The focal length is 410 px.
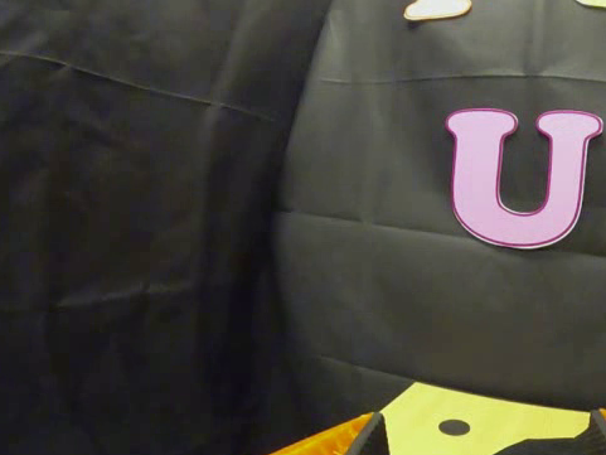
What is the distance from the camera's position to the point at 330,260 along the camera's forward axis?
0.971 m

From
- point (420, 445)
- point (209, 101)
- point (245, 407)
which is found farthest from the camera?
point (245, 407)

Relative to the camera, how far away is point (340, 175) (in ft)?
3.145

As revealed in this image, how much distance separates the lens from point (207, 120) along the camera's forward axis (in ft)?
2.693

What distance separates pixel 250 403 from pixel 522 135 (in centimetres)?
97.1

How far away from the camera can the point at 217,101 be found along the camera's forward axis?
83.1 cm

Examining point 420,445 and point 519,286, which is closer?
point 420,445

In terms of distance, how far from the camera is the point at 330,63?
3.308ft

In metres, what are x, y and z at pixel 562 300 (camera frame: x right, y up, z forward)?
(0.464, -0.161, 0.607)

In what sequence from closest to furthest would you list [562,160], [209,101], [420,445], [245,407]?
1. [420,445]
2. [562,160]
3. [209,101]
4. [245,407]

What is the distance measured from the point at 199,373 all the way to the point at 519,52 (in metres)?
1.040

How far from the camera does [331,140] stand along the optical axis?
0.982 metres

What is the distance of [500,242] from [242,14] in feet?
2.715

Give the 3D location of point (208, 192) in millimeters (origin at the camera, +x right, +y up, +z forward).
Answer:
(-211, 81, 852)

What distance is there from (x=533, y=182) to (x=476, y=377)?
476 millimetres

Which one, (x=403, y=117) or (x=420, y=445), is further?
(x=403, y=117)

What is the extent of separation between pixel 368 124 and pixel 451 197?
298mm

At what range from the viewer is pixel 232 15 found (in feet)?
2.643

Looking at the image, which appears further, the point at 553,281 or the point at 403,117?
the point at 403,117

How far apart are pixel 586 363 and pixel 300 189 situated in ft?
2.645

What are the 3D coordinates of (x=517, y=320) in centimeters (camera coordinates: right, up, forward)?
(39.8, -21.1, 66.7)

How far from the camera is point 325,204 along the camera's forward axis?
984 millimetres

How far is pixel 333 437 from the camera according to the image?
0.120m
